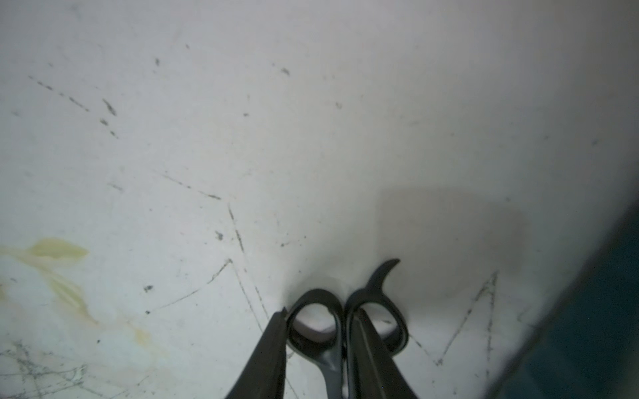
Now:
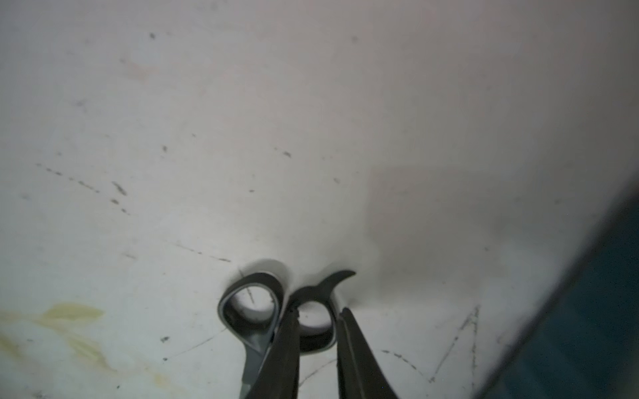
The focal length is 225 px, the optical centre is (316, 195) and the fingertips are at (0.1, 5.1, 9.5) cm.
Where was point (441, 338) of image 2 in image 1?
[452, 310]
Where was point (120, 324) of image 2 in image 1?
[103, 267]
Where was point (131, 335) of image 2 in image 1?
[114, 281]
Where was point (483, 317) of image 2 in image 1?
[501, 287]
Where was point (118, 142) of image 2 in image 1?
[110, 52]
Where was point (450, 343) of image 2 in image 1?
[462, 317]
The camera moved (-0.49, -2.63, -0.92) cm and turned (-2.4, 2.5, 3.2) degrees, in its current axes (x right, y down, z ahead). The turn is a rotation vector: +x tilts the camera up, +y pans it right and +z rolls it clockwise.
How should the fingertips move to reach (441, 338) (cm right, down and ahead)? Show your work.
Match in image 1: (452, 310)
Lens distortion: small
Corrected for the turn = (452, 310) rotated by (2.4, -2.5, -3.2) degrees = (442, 289)
Disparity in y = 289 - 338 = -49 px
Pixels from centre = 289 - 195 = 94 px
Depth = (focal length × move down - pixels from centre × move ahead) / disparity = (225 × (-2.63) - 94 × (-0.92)) / (-49) = (-591.75 - (-86.48)) / (-49) = -505.27 / (-49) = 10.3 cm
Right of the camera ≈ 5.8 cm
Down from the camera ≈ 6.1 cm
From the fingertips = (right, down, depth) - fingertips = (5.8, 6.1, 10.3) - (0.1, 5.1, 9.5) = (5.7, 1.0, 0.8) cm
Between the fingers? no
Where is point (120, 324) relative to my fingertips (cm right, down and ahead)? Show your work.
Match in image 1: (103, 267)
Lens distortion: small
Corrected for the turn = (103, 267) rotated by (2.4, -2.5, -3.2) degrees = (91, 272)
Disparity in y = 272 - 324 = -52 px
Pixels from centre = 272 - 195 = 77 px
Depth = (focal length × move down - pixels from centre × move ahead) / disparity = (225 × (-2.63) - 77 × (-0.92)) / (-52) = (-591.75 - (-70.84)) / (-52) = -520.91 / (-52) = 10.0 cm
Right of the camera ≈ -8.8 cm
Down from the camera ≈ 5.4 cm
From the fingertips = (right, down, depth) - fingertips = (-8.8, 5.4, 10.0) - (0.1, 5.1, 9.5) = (-8.9, 0.3, 0.5) cm
Between the fingers? no
